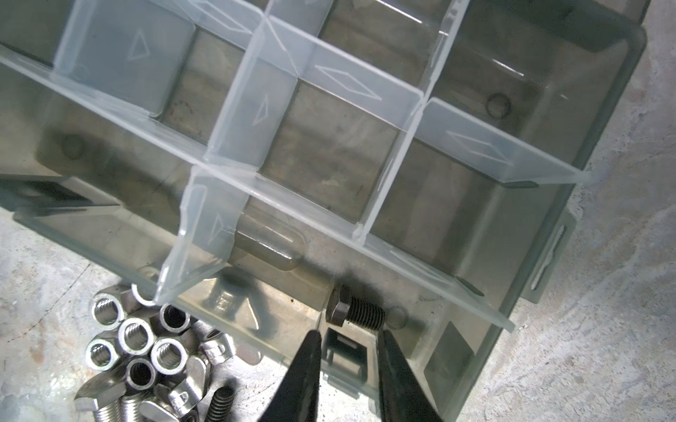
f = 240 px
### What depth does the camera see pixel (183, 53) at?
15.0 centimetres

### how far is pixel (365, 92) from pixel (464, 131) in real life
5.0 centimetres

### Figure out whether pixel (406, 379) or pixel (464, 131) is nearer the camera.
pixel (406, 379)

### Where along the depth axis is pixel (365, 92), counting from the camera?
12.0 centimetres

### Range to pixel (394, 301)?
15.6 centimetres

### Not the pixel distance, the real one: how far is pixel (406, 379) from pixel (394, 301)?
8.8 centimetres

